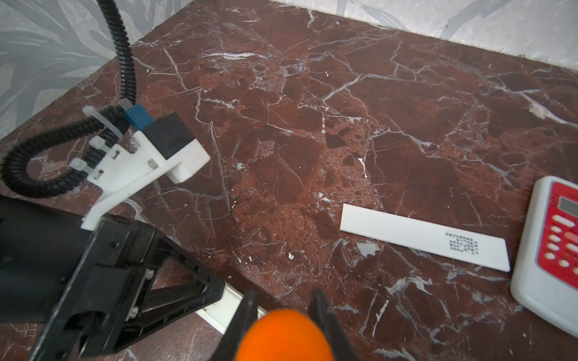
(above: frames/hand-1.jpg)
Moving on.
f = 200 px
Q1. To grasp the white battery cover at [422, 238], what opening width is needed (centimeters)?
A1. 2.9 centimetres

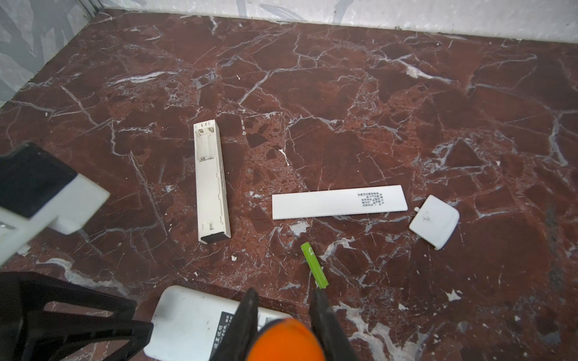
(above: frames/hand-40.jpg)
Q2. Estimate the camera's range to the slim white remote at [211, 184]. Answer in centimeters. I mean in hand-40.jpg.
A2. 23.6 centimetres

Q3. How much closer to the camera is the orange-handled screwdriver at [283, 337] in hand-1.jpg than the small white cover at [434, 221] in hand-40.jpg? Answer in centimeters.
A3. 15.6 centimetres

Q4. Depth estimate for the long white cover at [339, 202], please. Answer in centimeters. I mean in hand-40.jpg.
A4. 23.5 centimetres

